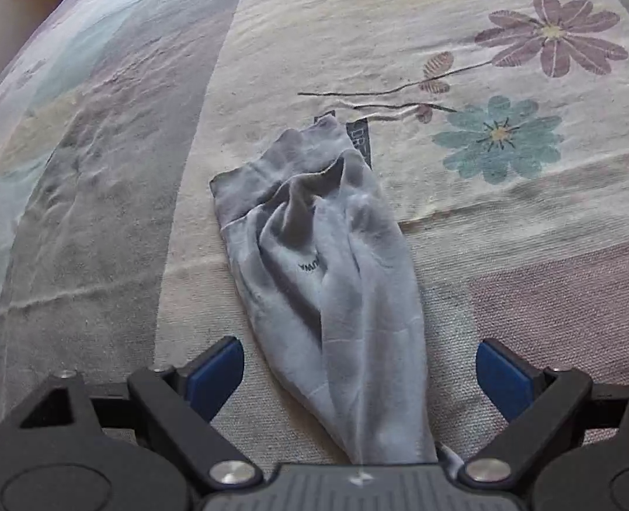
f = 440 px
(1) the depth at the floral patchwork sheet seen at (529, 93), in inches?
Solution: 8.7 inches
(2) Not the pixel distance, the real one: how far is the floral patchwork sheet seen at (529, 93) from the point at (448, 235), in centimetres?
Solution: 10.8 centimetres
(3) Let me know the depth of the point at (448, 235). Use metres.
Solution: 0.201 metres
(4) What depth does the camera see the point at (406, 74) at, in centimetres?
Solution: 26.6 centimetres
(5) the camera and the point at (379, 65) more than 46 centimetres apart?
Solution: no
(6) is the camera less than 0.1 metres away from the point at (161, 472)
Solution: yes
